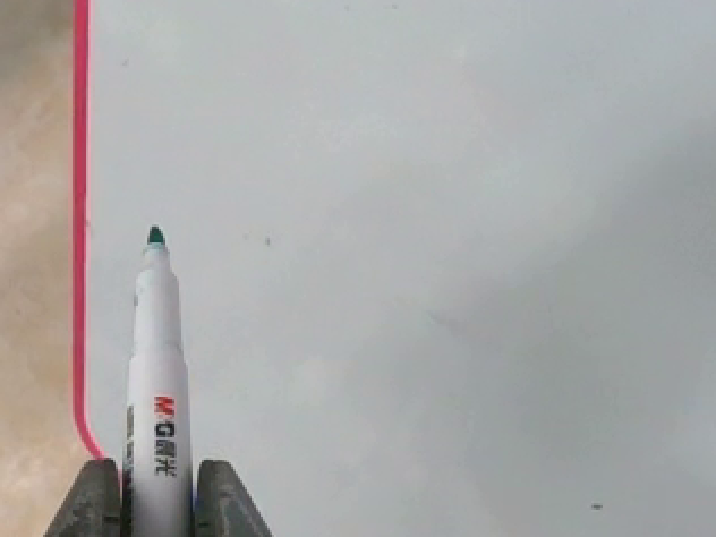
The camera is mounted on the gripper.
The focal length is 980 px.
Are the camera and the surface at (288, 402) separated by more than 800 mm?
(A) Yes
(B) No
B
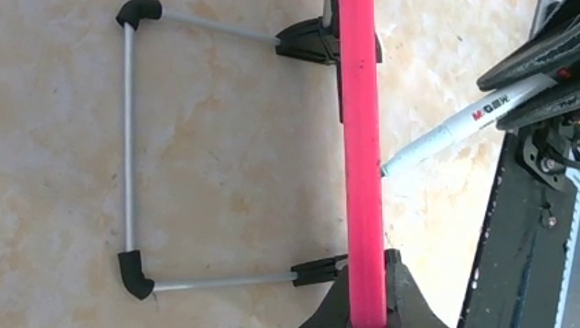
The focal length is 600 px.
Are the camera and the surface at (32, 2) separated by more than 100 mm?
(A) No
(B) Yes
B
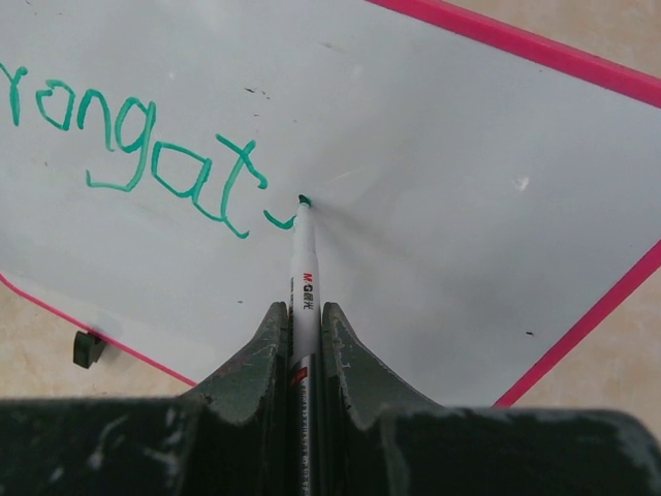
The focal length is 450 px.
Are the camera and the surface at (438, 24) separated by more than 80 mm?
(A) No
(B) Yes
B
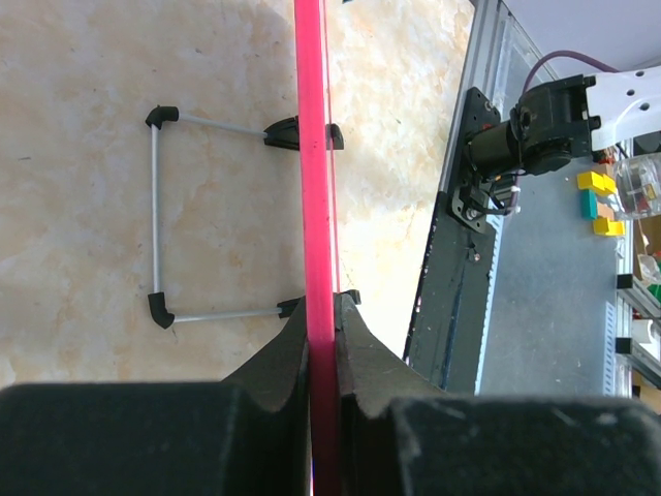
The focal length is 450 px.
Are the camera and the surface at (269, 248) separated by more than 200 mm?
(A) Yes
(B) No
A
